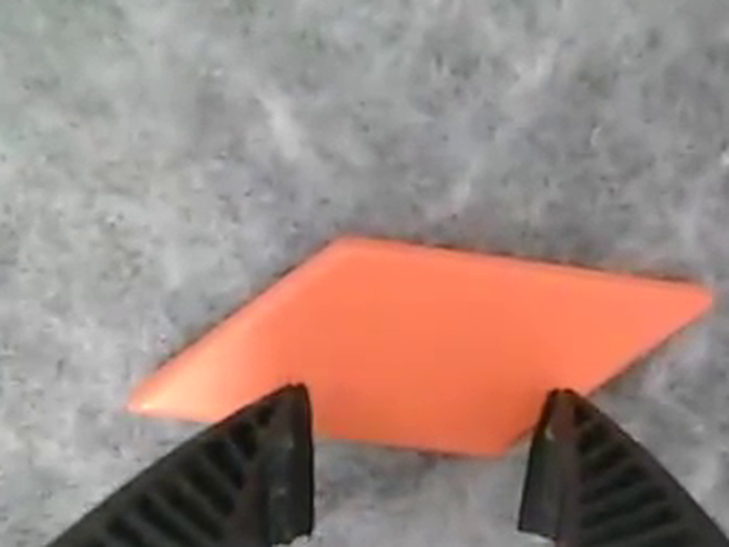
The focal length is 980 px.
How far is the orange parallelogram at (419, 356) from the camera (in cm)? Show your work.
Actual size ~ 2.7 cm
Opposite edges: (408, 447), (433, 247)
Apparent size = sqrt((433 - 408)**2 + (447 - 247)**2) = 202 px
Depth = focal length * actual size / apparent size = 980 * 2.7 / 202 = 13.1 cm
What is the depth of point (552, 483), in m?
0.112
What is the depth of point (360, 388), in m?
0.127
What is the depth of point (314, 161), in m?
0.128
